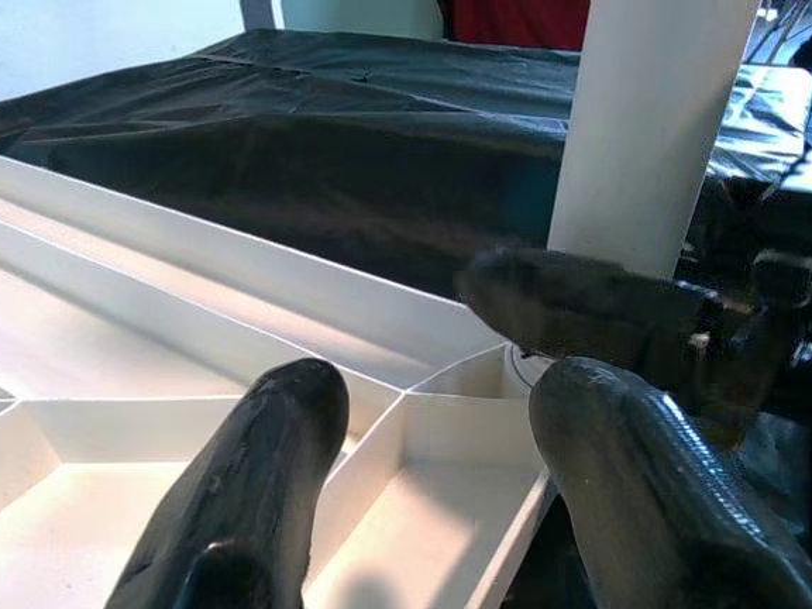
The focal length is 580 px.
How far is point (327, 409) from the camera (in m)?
0.094
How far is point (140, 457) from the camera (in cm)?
18.8
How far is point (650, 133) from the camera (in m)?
0.130
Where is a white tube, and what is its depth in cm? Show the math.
Position in the image: (661, 59)
Edges: (573, 105), (714, 140)
Apparent span = √((714 − 573)² + (140 − 105)²) = 145 px
Real span ≈ 3.3 cm
Depth = focal length × real span / apparent span = 580 × 3.3 / 145 = 13.2 cm
